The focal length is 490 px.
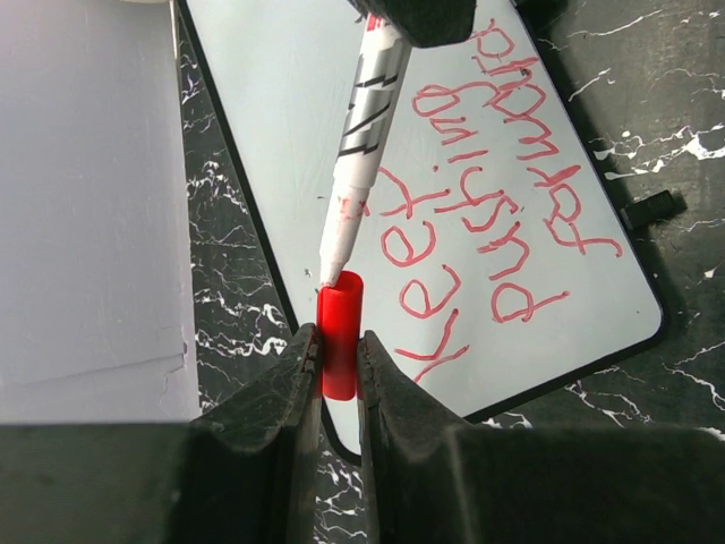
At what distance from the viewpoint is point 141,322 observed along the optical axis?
2.215 ft

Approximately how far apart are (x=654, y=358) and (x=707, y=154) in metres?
0.126

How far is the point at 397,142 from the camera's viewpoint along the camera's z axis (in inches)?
11.15

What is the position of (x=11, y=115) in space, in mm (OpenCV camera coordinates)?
(-407, -182, 551)

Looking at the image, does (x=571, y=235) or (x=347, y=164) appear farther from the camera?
(x=571, y=235)

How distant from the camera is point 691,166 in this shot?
0.291m

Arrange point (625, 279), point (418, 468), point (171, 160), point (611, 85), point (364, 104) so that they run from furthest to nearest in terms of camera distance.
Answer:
point (171, 160) > point (611, 85) > point (625, 279) > point (364, 104) > point (418, 468)

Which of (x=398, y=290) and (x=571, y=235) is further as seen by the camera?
(x=571, y=235)

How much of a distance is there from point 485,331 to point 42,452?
0.822 ft

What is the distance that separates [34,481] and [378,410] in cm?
5.8

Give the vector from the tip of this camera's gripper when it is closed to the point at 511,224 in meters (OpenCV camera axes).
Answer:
(0.092, -0.046, 0.134)

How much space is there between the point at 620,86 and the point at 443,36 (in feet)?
0.901

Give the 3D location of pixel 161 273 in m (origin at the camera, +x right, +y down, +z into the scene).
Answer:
(-0.287, 0.003, 0.690)

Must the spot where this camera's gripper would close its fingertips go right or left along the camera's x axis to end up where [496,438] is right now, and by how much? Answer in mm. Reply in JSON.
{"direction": "right", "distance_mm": 16}

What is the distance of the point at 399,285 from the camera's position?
26.3 centimetres

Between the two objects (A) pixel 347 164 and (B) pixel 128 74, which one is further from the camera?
(B) pixel 128 74

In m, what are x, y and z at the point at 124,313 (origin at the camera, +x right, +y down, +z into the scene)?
(-0.326, 0.057, 0.657)

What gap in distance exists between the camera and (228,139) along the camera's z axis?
265 mm

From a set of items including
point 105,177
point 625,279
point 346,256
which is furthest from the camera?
point 105,177

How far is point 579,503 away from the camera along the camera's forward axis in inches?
1.18

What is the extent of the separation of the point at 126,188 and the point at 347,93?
478mm

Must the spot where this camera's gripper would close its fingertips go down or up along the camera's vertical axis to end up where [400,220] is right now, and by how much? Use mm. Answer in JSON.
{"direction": "up", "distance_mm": 48}

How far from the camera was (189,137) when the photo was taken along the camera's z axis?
0.662 m

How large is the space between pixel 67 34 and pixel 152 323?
38.4 centimetres

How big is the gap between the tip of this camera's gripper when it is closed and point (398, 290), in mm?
116

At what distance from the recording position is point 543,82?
12.24 inches

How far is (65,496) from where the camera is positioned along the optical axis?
0.029 m
